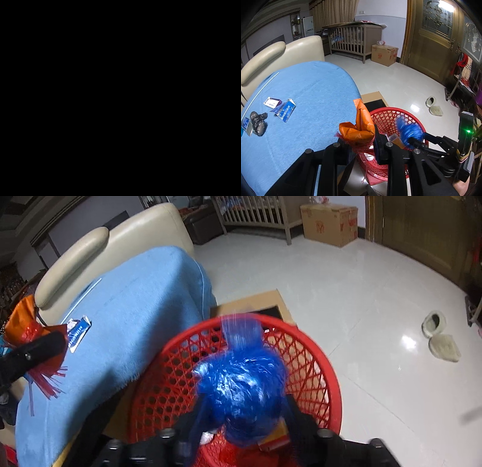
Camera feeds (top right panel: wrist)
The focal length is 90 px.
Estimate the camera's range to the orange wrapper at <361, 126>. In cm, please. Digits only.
8.9
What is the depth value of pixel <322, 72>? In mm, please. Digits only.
394
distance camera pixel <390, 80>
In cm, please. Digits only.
139.8
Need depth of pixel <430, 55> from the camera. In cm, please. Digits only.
129.9
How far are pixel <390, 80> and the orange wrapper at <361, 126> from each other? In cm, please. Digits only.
144.2
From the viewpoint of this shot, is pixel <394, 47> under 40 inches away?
no
